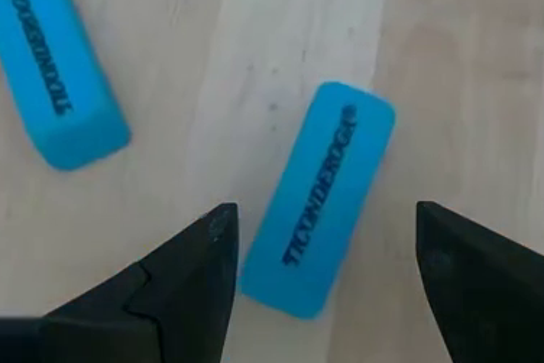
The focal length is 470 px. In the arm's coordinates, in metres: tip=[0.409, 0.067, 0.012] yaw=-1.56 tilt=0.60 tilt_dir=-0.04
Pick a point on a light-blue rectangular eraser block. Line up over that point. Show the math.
Light-blue rectangular eraser block: pixel (297, 253)
Going straight down, the gripper lands at: (323, 218)
Gap right in the picture ≈ -0.006 m
Gap up in the picture ≈ -0.008 m
Picture right, in the arm's axes = (cos(yaw), sin(yaw)) = (cos(-1.56), sin(-1.56)) = (0.011, -1.000)
Picture up, in the arm's axes = (-sin(yaw), cos(yaw)) = (1.000, 0.011)
Move = gap right × picture right + gap up × picture up = -0.006 × (0.011, -1.000) + (-0.008) × (1.000, 0.011) = (-0.008, 0.006) m
Goal = tip + move = (0.409, 0.067) + (-0.008, 0.006) = (0.401, 0.073) m
Length of the move = √((-0.008)² + 0.006²) = 0.010 m
Lined up before the move (within 0.02 m)? 0.010 < 0.02, so yes
